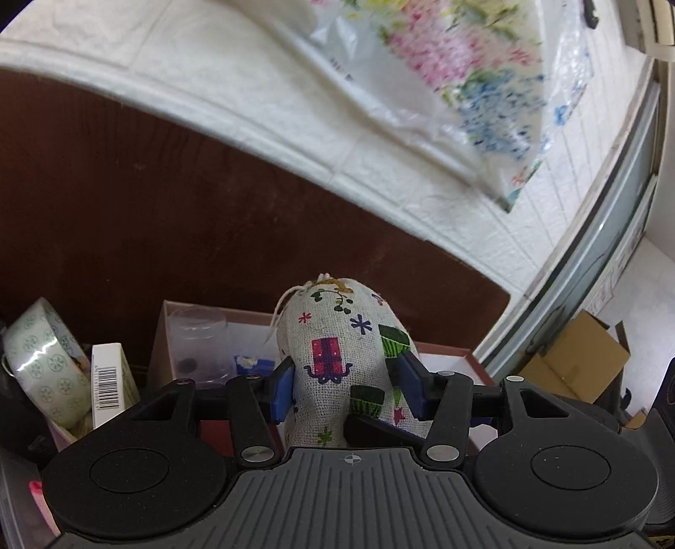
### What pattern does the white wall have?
It has a raised brick pattern.

### Work out whether the spot at x=161, y=354 or the spot at x=139, y=418 is the more distant one.
the spot at x=161, y=354

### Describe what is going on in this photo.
A black gripper is holding a printed cloth drawstring pouch above or in front of an open box. A dark brown panel and a white brick-patterned wall are behind it, with a floral plastic covering hanging above. A roll of tape and a small white box sit on the left, and an open cardboard box is on the right.

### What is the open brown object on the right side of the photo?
A cardboard box

### Depth comparison between the printed white cloth drawstring pouch seen at x=346, y=363 and the dark brown wooden board seen at x=211, y=237: which is farther?
the dark brown wooden board

